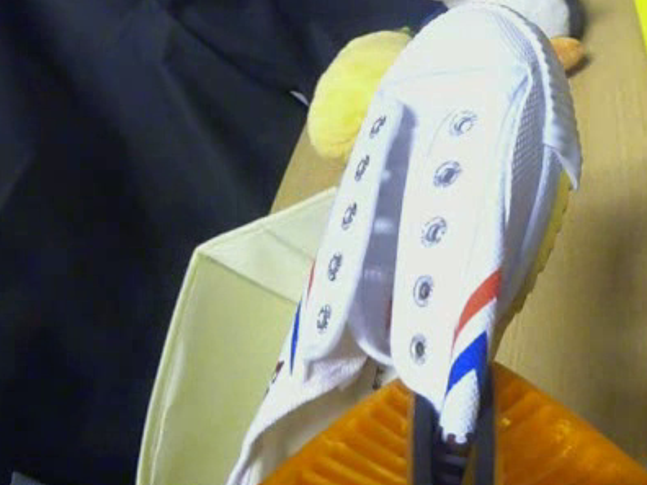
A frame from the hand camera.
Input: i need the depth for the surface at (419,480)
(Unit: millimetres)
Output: The surface at (419,480) lies at roughly 97mm from the camera.
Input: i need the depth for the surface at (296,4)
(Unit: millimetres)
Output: The surface at (296,4) lies at roughly 1020mm from the camera.
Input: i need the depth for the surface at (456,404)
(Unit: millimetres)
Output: The surface at (456,404) lies at roughly 117mm from the camera.
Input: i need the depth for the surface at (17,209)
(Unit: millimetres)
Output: The surface at (17,209) lies at roughly 994mm from the camera.
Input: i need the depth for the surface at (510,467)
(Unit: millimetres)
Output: The surface at (510,467) lies at roughly 95mm from the camera.
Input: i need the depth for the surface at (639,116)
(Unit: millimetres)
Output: The surface at (639,116) lies at roughly 383mm from the camera.
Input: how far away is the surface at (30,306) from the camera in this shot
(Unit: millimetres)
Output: The distance between the lens and the surface at (30,306) is 991mm.
